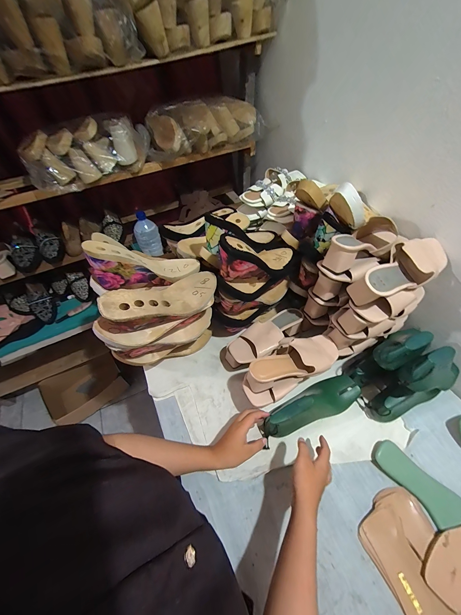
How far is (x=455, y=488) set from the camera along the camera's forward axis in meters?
0.488

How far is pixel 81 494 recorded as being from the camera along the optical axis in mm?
203

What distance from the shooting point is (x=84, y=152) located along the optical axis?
0.659 meters

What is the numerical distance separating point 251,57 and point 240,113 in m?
0.140

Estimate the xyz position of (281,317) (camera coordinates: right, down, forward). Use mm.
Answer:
(143, 28, 679)

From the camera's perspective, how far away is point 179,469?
0.438 metres

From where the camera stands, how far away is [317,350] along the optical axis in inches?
22.33

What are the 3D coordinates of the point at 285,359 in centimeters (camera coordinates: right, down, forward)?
(12.4, 11.6, 53.7)

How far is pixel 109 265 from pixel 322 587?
2.260 feet

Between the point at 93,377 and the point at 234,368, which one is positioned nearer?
the point at 234,368

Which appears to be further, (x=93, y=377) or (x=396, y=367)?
(x=93, y=377)

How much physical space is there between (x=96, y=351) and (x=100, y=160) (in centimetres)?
98.2

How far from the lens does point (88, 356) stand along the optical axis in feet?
4.232

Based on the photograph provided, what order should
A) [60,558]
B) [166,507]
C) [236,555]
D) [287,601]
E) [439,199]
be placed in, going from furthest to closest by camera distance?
[439,199], [236,555], [287,601], [166,507], [60,558]

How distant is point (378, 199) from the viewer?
1.968 feet

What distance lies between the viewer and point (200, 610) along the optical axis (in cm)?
19.7

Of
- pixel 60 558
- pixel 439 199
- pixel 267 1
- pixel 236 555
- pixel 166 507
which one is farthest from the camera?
pixel 267 1

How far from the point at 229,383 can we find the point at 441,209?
1.989 feet

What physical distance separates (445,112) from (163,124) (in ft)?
2.277

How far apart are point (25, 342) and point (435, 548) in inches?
48.16

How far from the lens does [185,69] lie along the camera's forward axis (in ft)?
2.265

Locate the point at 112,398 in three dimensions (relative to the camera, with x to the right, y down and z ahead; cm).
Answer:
(-63.7, 49.2, 129.8)

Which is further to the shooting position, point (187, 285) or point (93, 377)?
point (93, 377)
